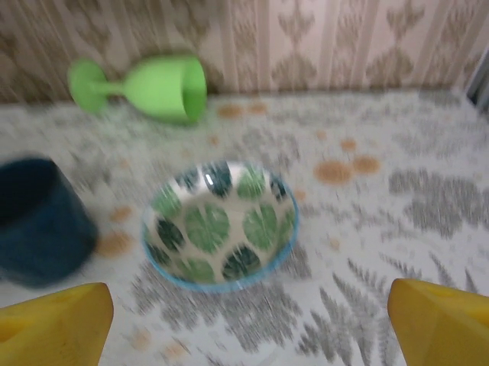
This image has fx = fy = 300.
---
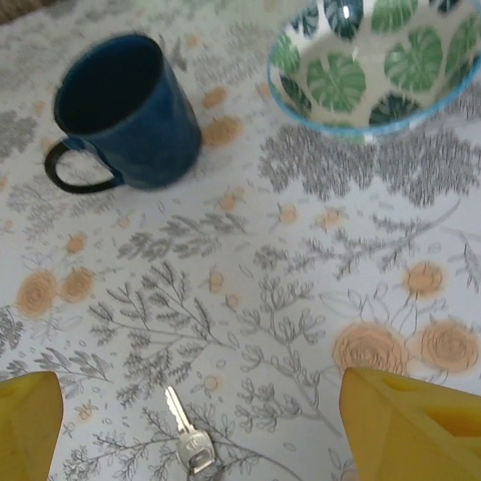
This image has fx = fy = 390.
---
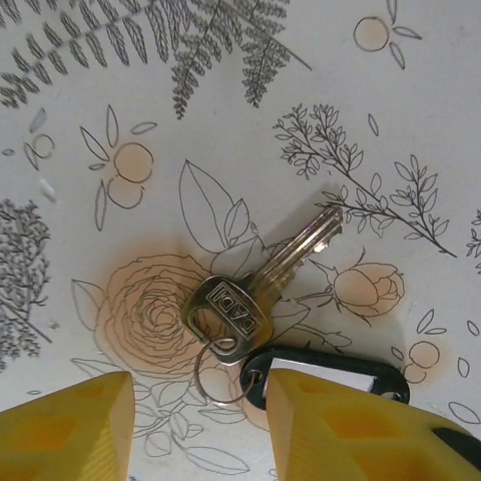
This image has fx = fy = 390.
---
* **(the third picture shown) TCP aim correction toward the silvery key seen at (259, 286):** Right by 16mm; up by 15mm
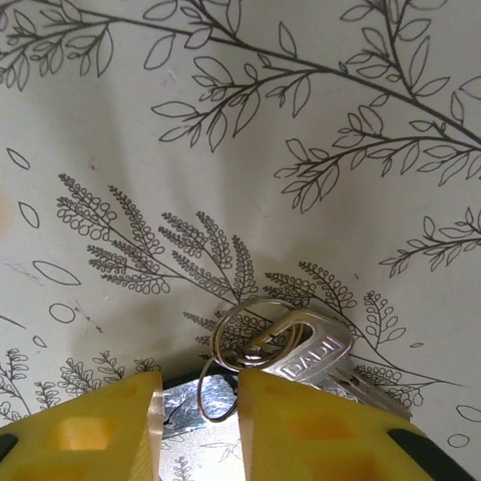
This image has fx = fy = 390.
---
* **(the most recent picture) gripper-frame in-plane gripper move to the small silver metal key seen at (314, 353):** Right by 28mm; up by 5mm
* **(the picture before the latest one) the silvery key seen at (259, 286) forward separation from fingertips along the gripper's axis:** 22mm
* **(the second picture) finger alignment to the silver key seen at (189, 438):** Left by 4mm; down by 141mm
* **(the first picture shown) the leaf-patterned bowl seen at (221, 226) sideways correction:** Left by 23mm
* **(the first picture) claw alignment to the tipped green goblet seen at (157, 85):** Left by 113mm; up by 24mm
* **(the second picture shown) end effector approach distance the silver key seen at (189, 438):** 97mm
